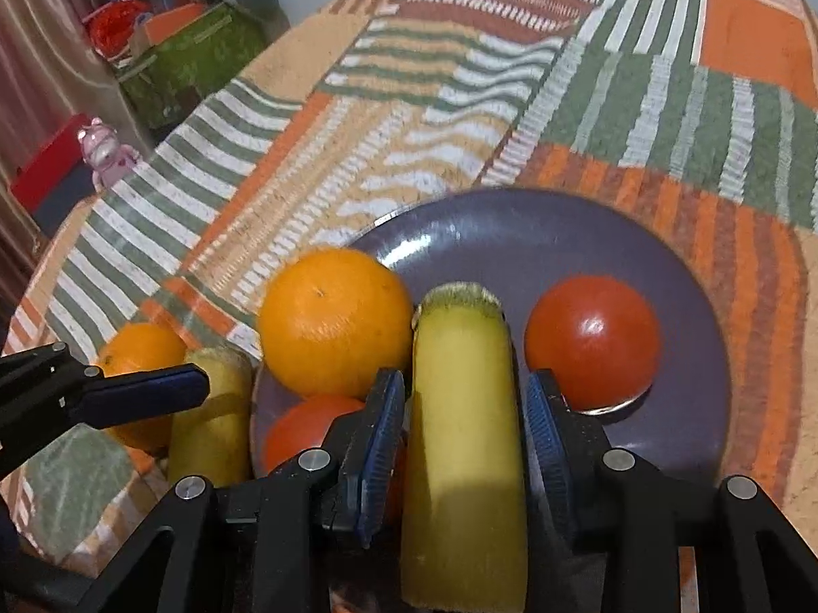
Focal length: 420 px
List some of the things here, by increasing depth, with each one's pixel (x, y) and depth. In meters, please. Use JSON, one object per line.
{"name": "red tomato", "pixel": [599, 338], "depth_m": 0.119}
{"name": "red tomato", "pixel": [306, 425], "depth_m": 0.122}
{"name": "orange fruit", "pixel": [329, 319], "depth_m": 0.141}
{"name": "green storage box", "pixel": [167, 83], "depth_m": 0.999}

